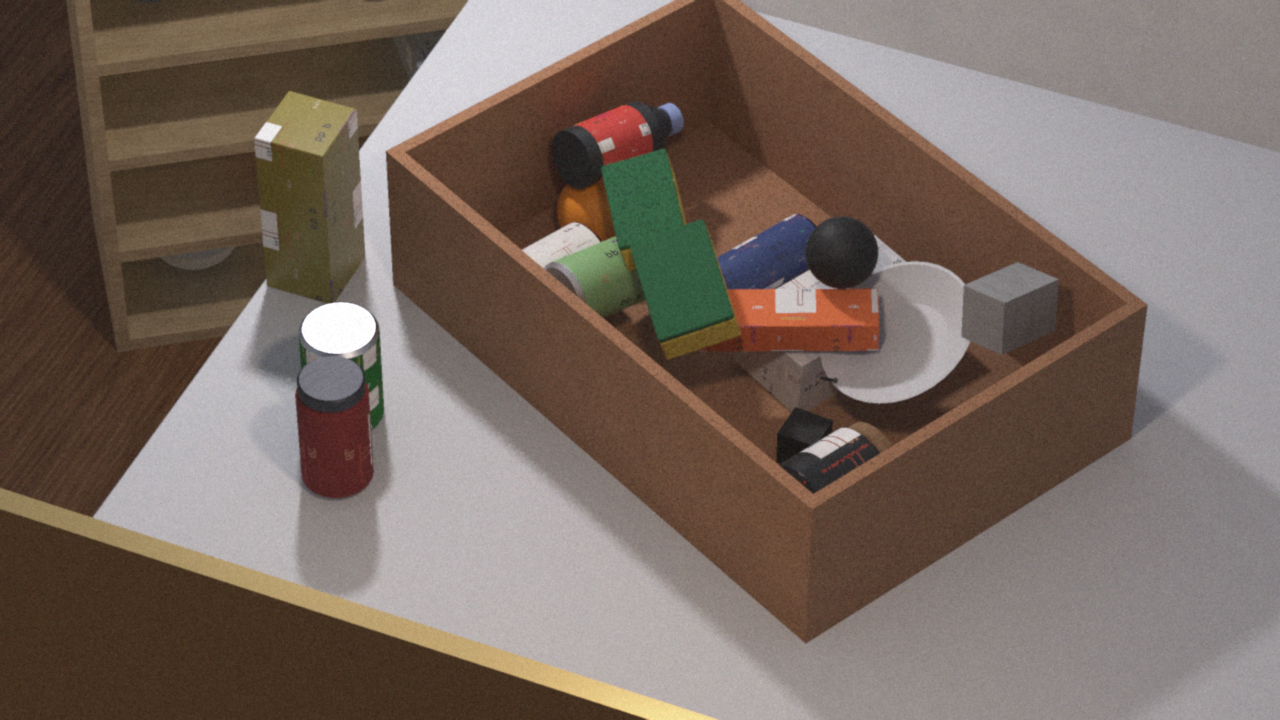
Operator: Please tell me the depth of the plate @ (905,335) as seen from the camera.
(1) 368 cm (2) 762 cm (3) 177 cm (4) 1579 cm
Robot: (1)
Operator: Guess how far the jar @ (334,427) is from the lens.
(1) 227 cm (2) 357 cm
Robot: (2)
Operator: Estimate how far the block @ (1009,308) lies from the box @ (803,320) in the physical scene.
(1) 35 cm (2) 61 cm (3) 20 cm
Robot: (3)
